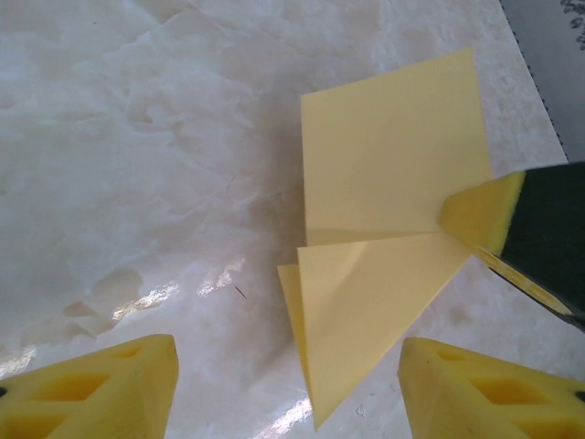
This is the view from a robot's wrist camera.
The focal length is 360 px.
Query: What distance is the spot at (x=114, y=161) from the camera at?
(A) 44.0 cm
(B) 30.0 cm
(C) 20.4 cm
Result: C
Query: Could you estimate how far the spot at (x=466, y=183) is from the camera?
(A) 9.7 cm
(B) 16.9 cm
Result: B
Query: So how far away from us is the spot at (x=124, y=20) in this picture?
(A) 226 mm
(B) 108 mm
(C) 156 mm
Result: A
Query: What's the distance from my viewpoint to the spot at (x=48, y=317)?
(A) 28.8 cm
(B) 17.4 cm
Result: B
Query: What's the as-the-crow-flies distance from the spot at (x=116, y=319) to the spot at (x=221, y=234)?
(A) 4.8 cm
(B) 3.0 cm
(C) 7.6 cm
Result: C
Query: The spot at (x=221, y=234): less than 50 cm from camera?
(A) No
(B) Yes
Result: B
